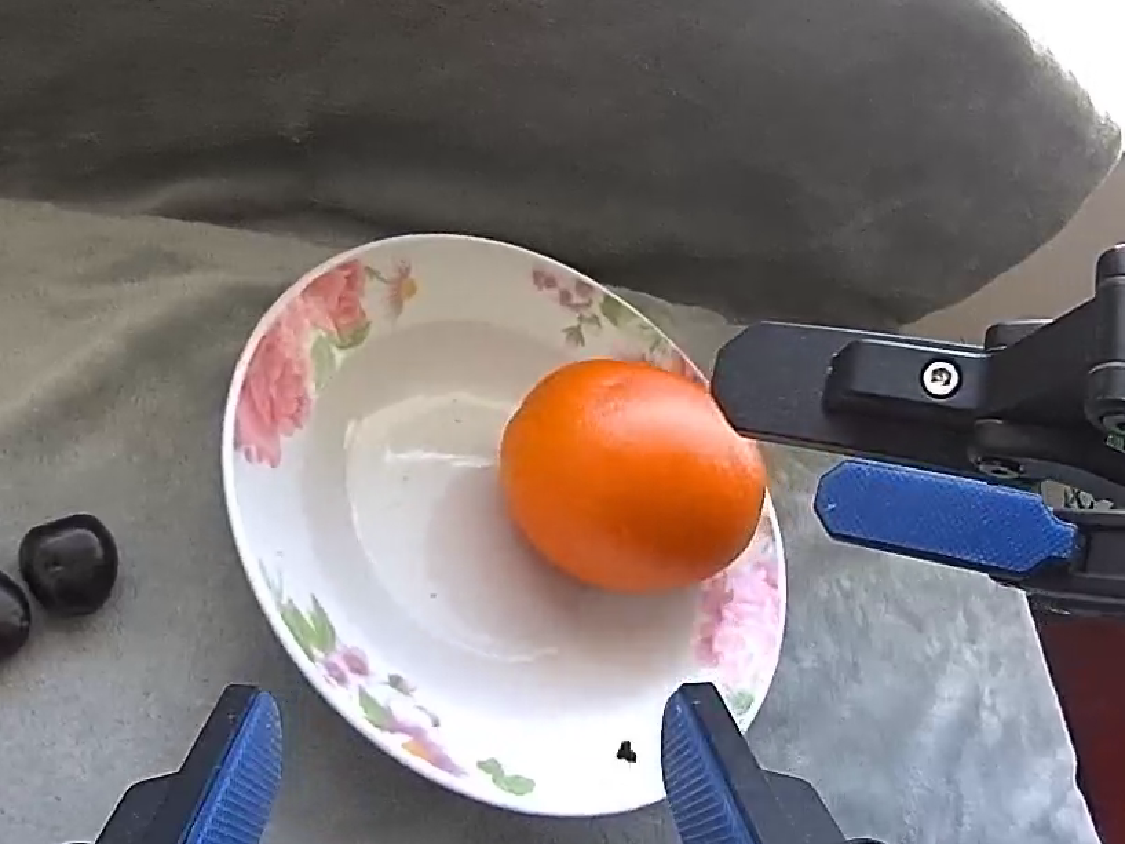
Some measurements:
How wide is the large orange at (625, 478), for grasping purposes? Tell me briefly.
Around 0.077 m, I'd say.
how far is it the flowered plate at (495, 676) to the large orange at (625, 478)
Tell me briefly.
Best guess: 0.064 m.
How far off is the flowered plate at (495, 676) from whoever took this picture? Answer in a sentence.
That's 0.226 m.
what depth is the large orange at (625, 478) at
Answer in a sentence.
The large orange at (625, 478) sits about 0.221 m away.
